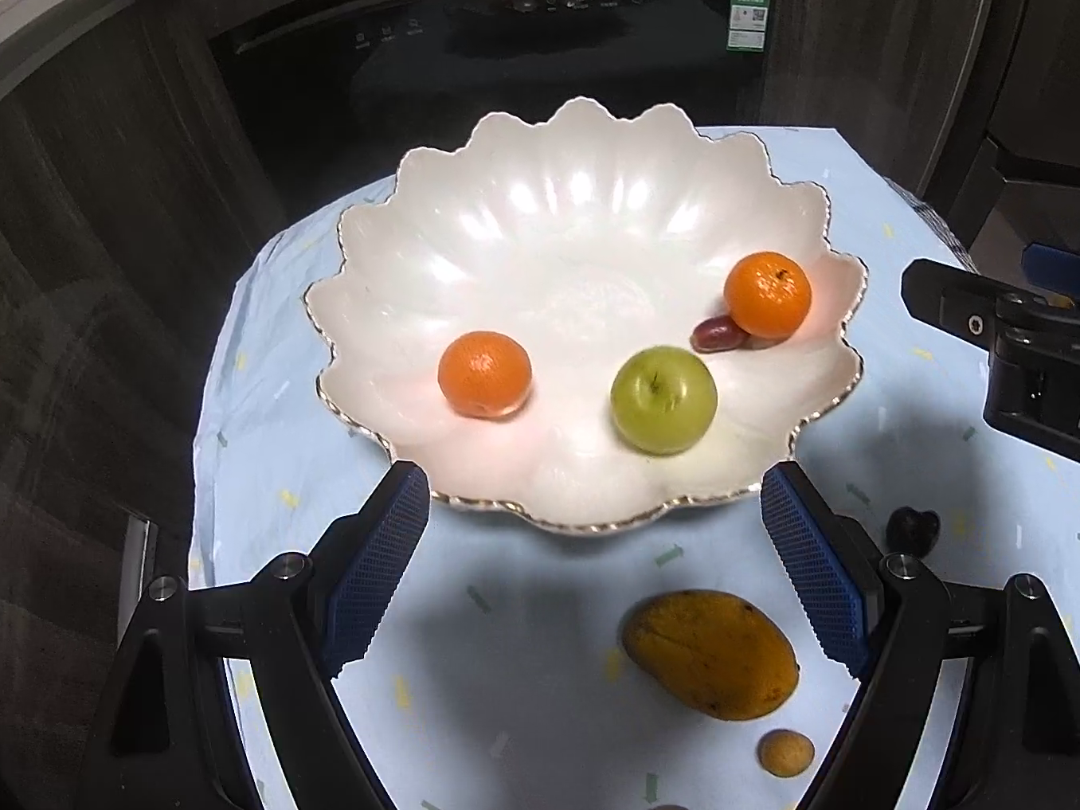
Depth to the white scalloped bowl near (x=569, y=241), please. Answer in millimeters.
322 millimeters
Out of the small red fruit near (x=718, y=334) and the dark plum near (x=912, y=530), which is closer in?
The dark plum
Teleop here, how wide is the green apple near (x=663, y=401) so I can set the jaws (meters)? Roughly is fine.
0.05 meters
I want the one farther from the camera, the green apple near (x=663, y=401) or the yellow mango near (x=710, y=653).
The green apple
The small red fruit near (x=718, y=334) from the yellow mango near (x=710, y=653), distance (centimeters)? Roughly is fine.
16 centimeters
